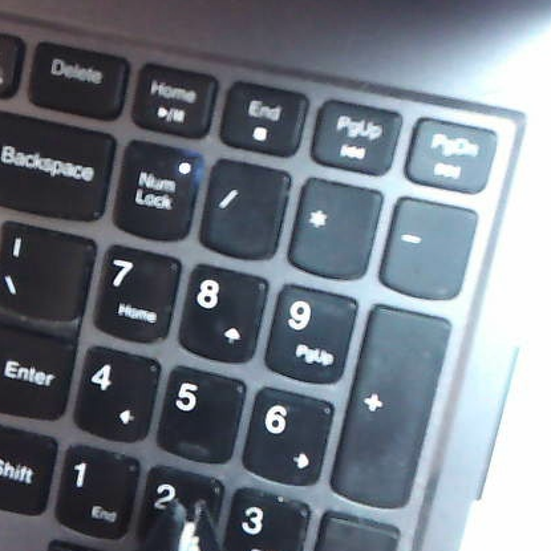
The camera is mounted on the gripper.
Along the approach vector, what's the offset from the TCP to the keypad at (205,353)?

2 centimetres.

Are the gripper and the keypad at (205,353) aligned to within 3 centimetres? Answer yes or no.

Yes.

